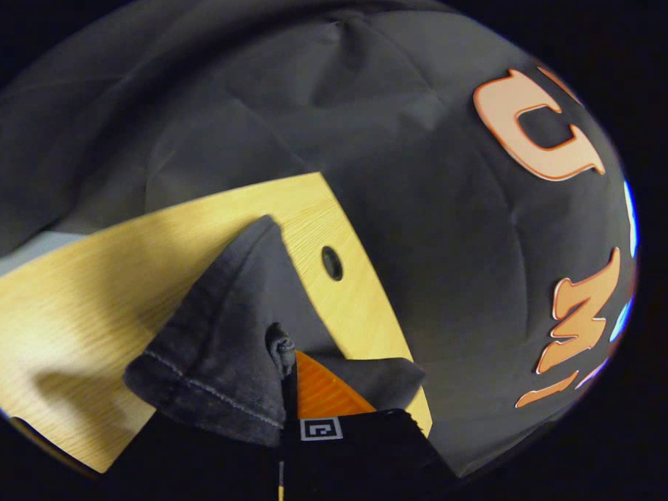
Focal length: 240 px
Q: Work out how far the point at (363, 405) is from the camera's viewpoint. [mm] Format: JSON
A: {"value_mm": 83}
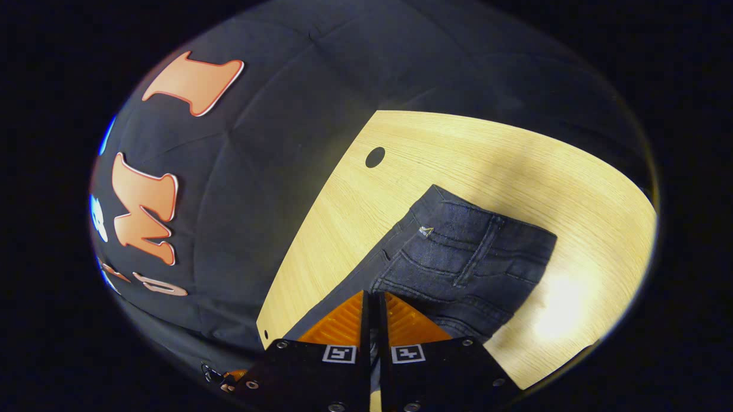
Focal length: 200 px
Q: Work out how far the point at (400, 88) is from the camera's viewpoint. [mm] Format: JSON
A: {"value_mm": 489}
